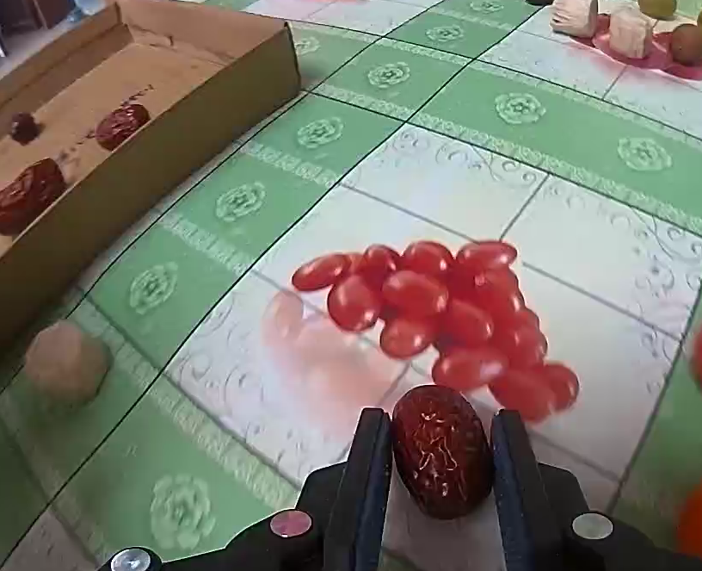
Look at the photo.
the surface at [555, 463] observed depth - 12 cm.
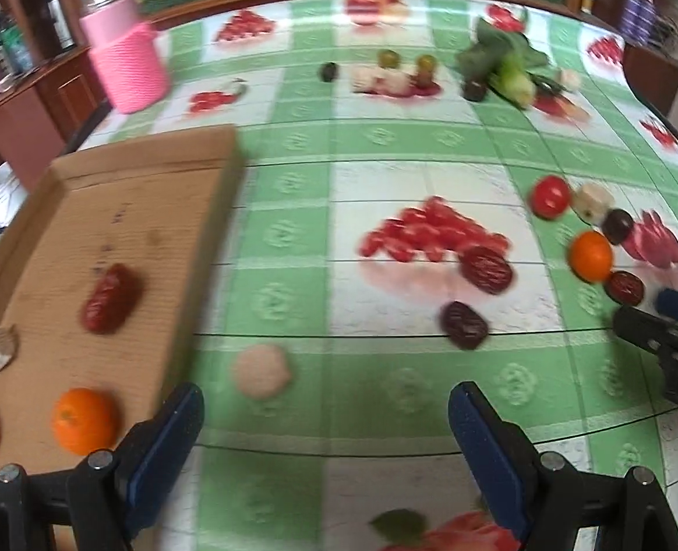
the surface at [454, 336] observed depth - 17 cm.
